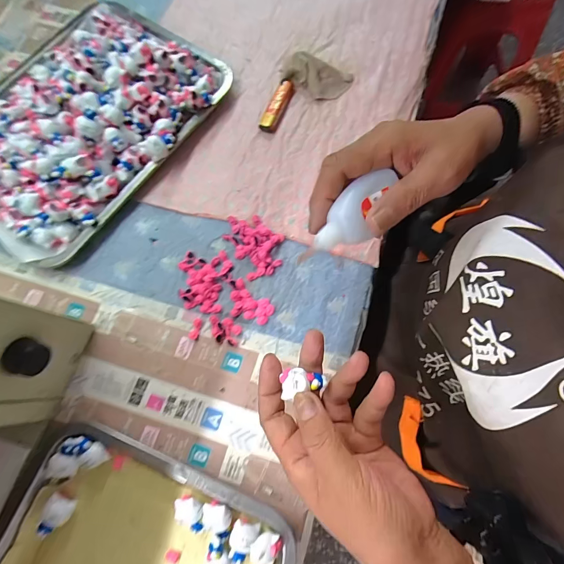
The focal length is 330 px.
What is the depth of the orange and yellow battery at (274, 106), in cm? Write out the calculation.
Edge pixels: (290, 79), (264, 132)
True size ≈ 7.5 cm
Size in the image = √((290 - 264)² + (132 - 79)²) = 59 px
Distance = focal length × true size / size in the image = 330 × 7.5 / 59 = 41.9 cm
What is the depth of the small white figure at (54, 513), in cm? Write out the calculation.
Edge pixels: (64, 494), (42, 537)
True size ≈ 4.6 cm
Size in the image = √((64 - 42)² + (537 - 494)²) = 48 px
Distance = focal length × true size / size in the image = 330 × 4.6 / 48 = 31.6 cm
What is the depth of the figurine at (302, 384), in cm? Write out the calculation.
Edge pixels: (280, 382), (327, 382)
True size ≈ 3.5 cm
Size in the image = 327 - 280 = 47 px
Distance = focal length × true size / size in the image = 330 × 3.5 / 47 = 24.6 cm
